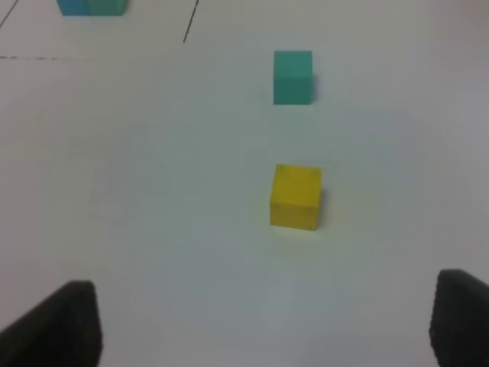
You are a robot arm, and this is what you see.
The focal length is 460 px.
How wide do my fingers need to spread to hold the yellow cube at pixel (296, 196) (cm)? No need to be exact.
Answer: Around 4 cm.
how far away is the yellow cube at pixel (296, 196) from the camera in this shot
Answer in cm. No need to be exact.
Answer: Around 37 cm.
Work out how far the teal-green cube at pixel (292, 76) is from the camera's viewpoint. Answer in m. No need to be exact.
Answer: Around 0.46 m.
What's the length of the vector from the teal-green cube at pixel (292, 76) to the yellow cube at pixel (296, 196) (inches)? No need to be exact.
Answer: Around 6 in.
